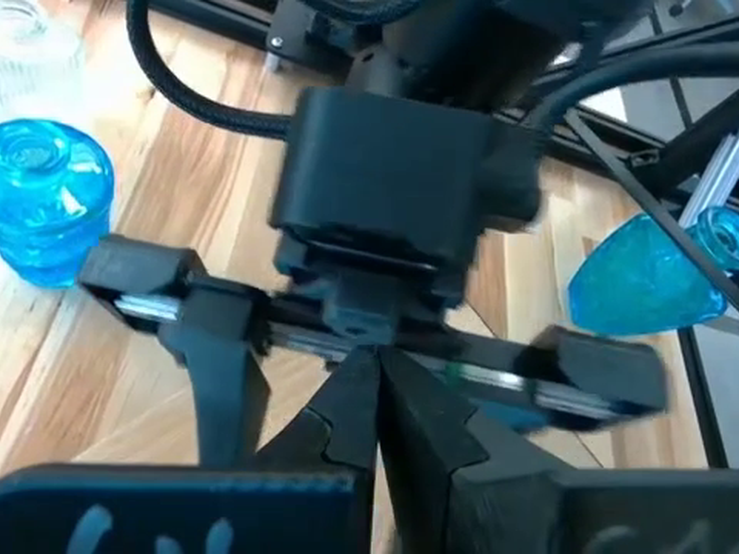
Along the viewing direction, how far away is the spot at (85, 88)? Measure in mm.

~353 mm

Looking at this photo, what's the depth of the spot at (50, 150)? Measure in mm.

~224 mm

distance from camera to the spot at (148, 259)? Measure in mm.

~151 mm

From where the camera stands, is the spot at (422, 233) or the spot at (222, 367) closer?

The spot at (422, 233)

Is the spot at (542, 246) or the spot at (117, 28) the nearer one?

The spot at (117, 28)

What distance is there between the spot at (542, 246) and the spot at (422, 233)? Measure in mm.

~385 mm

